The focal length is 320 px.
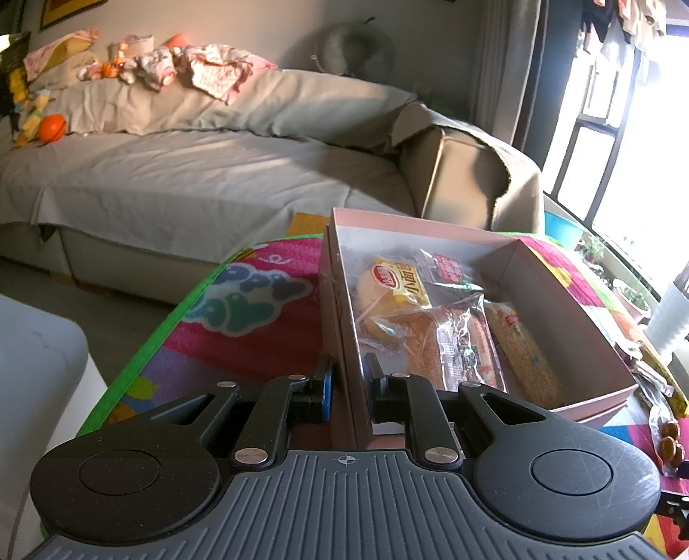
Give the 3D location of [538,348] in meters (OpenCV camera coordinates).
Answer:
(0.156, 0.053, 0.224)

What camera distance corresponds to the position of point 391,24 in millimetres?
1021

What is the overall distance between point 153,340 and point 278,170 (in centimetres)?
64.4

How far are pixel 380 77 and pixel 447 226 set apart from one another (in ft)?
3.650

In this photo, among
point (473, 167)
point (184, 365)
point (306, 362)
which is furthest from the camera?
point (473, 167)

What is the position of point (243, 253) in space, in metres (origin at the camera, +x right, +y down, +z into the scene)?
(-0.099, -0.030, 0.303)

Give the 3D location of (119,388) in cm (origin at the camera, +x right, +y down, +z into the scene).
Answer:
(-13.2, 6.1, 14.7)

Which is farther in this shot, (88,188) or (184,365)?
(88,188)

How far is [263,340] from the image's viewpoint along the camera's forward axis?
215 mm

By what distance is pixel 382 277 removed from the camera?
0.236 meters

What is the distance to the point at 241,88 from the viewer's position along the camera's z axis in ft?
3.357

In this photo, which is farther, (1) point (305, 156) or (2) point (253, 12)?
(2) point (253, 12)

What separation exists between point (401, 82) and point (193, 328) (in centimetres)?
131.6

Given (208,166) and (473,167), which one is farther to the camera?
(208,166)

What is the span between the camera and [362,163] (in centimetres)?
93.7

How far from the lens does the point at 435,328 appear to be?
185 millimetres

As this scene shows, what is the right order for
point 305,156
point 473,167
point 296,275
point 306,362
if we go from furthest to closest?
point 305,156 > point 473,167 > point 296,275 > point 306,362

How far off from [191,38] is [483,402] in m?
1.705

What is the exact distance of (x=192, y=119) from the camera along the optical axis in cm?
107.2

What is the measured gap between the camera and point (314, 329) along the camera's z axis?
9.17 inches

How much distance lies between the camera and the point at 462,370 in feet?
0.559

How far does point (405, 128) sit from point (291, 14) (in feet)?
2.701

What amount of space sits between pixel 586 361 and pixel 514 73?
99.8 cm
